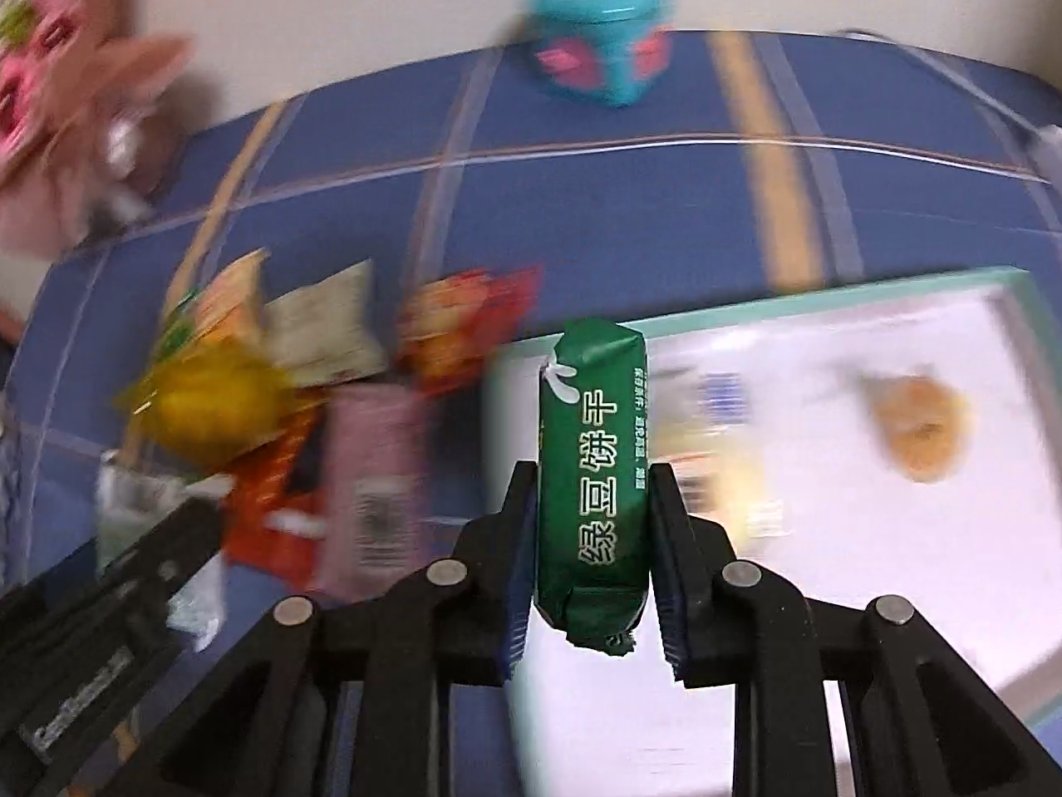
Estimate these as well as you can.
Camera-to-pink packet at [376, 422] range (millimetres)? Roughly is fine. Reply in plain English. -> The photo places the pink packet at [376, 422] at a depth of 217 mm.
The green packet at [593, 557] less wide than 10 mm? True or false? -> False
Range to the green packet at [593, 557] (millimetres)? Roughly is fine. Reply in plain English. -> The camera sees the green packet at [593, 557] at a depth of 97 mm.
